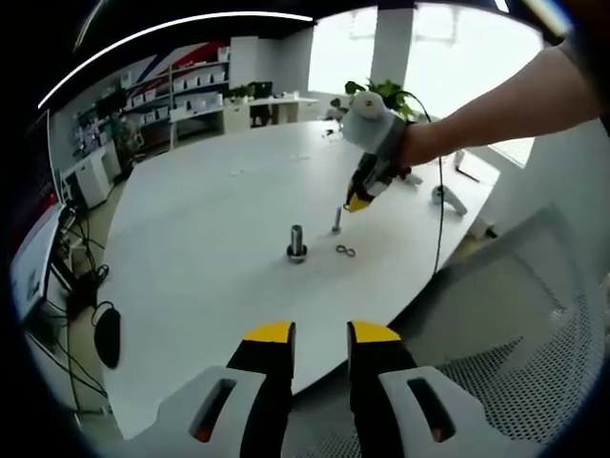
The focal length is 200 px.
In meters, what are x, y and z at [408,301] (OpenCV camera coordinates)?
(0.152, 0.115, 0.303)

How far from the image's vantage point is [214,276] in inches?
12.37

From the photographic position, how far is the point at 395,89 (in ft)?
2.483

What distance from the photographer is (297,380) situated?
0.679 ft

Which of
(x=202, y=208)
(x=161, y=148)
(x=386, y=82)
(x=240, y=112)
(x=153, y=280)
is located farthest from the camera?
(x=161, y=148)

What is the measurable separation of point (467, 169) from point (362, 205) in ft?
3.513

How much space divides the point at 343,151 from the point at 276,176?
0.374m

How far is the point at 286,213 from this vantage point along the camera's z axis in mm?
457

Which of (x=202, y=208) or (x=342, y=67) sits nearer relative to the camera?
(x=202, y=208)

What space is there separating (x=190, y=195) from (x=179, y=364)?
0.463m

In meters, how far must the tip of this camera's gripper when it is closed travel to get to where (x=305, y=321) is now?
0.167

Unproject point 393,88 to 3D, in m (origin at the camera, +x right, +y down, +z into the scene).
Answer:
(0.370, -0.708, 0.761)

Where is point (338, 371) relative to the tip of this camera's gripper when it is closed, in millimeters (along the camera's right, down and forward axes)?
(30, 134, 98)

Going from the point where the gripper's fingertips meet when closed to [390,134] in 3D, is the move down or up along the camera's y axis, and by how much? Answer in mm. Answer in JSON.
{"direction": "up", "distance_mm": 173}

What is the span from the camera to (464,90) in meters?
1.683

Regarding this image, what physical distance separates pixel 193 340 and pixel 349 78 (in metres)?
4.275

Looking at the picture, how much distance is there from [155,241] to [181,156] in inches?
23.80

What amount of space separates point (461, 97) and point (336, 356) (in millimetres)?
3187

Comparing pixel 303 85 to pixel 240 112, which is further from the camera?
pixel 303 85

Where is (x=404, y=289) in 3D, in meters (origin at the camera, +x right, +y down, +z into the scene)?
(0.151, 0.100, 0.321)

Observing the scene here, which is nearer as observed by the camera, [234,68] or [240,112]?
[240,112]

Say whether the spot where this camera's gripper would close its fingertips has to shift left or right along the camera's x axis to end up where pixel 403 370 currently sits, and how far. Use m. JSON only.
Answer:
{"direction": "right", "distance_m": 0.035}

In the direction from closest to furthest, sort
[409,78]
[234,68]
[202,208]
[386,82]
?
[202,208]
[386,82]
[409,78]
[234,68]

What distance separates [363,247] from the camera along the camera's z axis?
1.286 ft

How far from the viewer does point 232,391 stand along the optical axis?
1.86 inches

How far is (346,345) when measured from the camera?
0.247 m

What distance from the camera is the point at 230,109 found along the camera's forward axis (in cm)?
238.9
